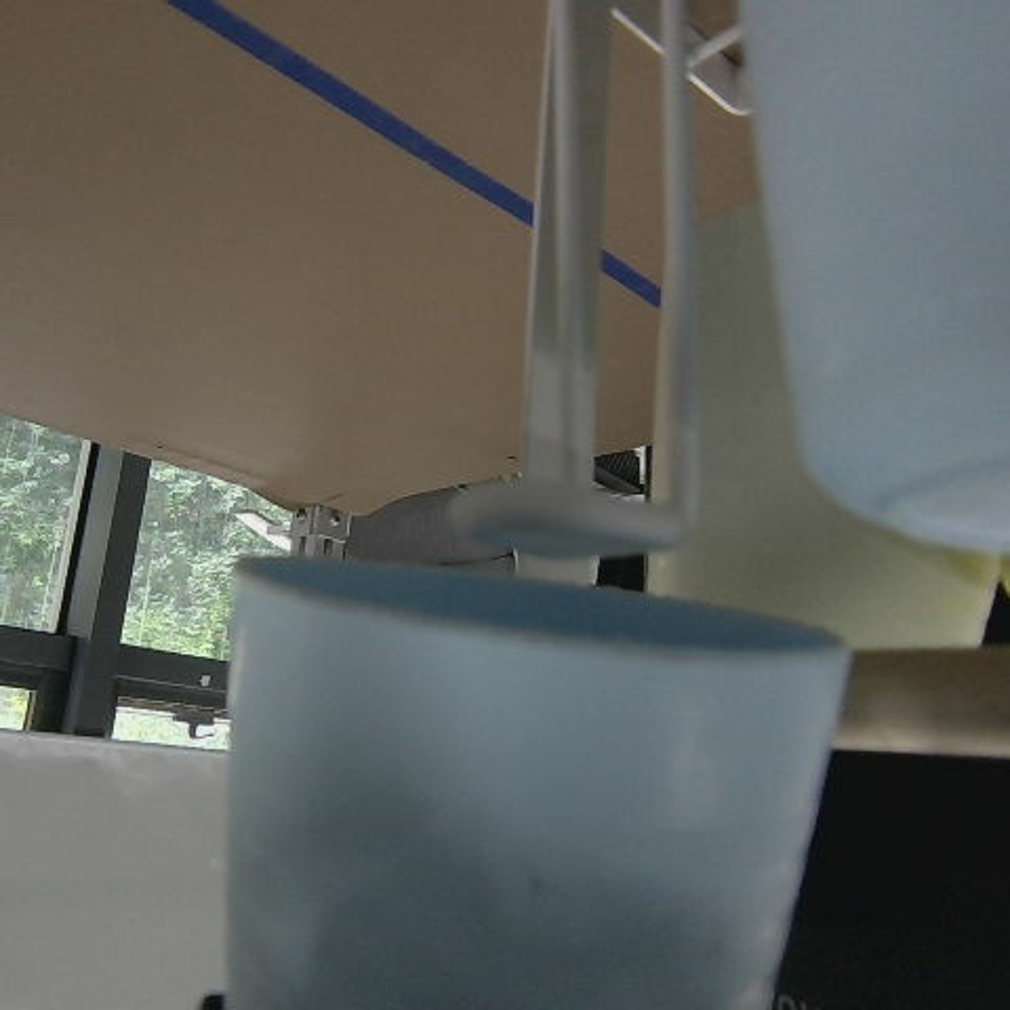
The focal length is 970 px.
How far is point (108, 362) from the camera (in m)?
0.500
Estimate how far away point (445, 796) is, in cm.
8.9
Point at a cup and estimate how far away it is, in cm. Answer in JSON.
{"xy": [518, 794], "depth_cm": 8.8}
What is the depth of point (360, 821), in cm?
9.3
